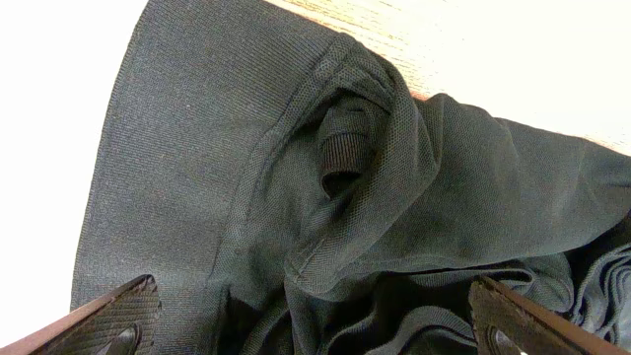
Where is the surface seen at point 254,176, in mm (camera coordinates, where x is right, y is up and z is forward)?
(-28, 1, 144)

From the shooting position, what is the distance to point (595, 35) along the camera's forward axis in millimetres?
179

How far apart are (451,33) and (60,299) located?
8.47 inches

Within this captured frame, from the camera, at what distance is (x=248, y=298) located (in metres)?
0.164

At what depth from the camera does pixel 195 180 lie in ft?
0.451

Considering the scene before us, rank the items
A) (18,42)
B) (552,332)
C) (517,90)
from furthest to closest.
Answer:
(517,90) → (18,42) → (552,332)

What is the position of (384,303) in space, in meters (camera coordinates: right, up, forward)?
(0.036, -0.066, 0.169)

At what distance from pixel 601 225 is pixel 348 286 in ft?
0.562

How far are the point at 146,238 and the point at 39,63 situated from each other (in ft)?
0.246

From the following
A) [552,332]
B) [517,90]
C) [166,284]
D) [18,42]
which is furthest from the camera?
[517,90]

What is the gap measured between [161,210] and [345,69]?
0.323ft

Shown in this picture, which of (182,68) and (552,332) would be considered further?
(182,68)

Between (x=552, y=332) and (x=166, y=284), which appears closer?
(x=552, y=332)

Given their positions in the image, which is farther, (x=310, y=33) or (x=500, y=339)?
(x=310, y=33)

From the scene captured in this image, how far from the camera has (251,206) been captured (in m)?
0.148

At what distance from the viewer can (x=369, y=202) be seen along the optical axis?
126 mm

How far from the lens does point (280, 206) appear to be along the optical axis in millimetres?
150

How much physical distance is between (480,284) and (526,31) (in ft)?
0.476

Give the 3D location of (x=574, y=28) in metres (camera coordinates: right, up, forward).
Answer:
(0.141, 0.082, 0.173)

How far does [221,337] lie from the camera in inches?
6.58

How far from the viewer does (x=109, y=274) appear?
13.9 cm

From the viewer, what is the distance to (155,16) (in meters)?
0.115

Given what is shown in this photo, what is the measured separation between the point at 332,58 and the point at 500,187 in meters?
0.110
